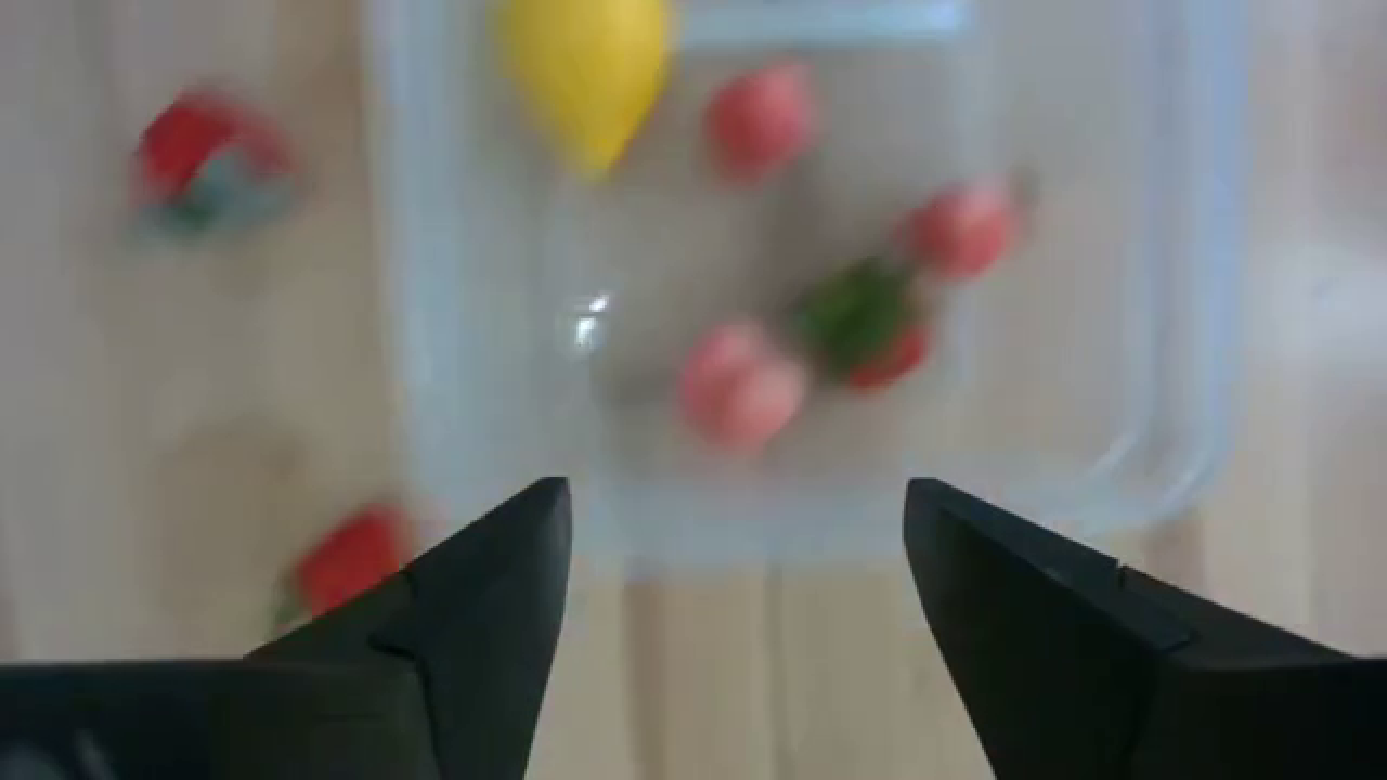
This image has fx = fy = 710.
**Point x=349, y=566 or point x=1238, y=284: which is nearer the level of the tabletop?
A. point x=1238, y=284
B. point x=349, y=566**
A

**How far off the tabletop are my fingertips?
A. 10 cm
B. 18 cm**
A

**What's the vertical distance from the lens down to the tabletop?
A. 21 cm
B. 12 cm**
A

